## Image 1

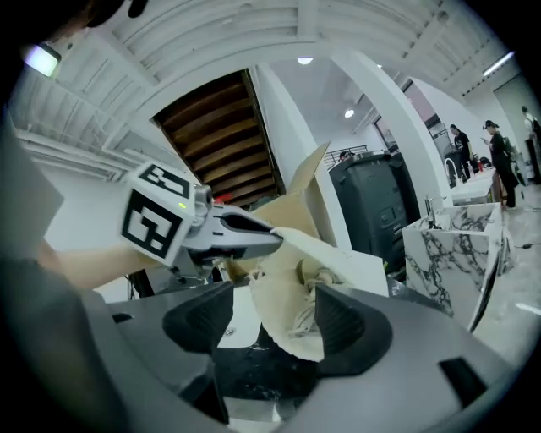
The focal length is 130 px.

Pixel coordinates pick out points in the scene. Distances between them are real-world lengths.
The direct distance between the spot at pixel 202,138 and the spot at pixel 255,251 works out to 81.7 inches.
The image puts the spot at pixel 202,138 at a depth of 59.3 inches.
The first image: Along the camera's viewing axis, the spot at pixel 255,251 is 6.1 inches out.
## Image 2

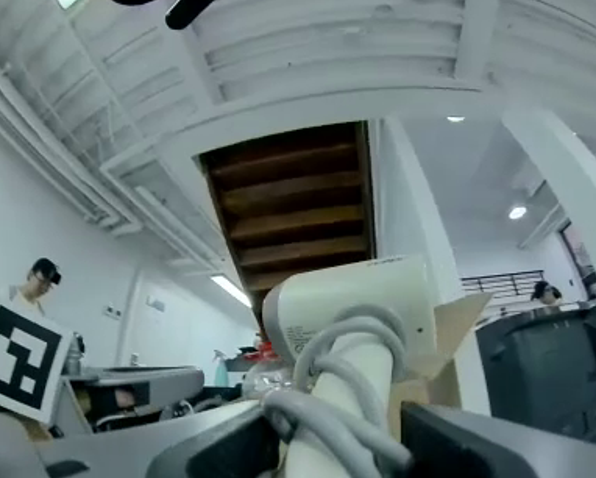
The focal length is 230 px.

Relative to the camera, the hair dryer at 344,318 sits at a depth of 5.0 inches.
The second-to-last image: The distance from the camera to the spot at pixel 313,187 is 32.7 inches.
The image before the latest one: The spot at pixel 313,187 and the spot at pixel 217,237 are 31.8 inches apart.
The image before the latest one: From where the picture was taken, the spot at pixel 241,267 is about 22.6 inches away.
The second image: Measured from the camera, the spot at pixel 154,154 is 66.1 inches away.
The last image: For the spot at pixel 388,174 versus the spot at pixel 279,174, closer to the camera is the spot at pixel 388,174.
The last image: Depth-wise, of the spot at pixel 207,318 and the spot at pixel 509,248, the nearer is the spot at pixel 207,318.
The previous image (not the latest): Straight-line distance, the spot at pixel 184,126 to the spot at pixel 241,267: 76.8 inches.
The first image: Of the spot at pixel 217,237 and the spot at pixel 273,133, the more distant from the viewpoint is the spot at pixel 273,133.
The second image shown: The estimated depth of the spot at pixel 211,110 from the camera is 58.0 inches.
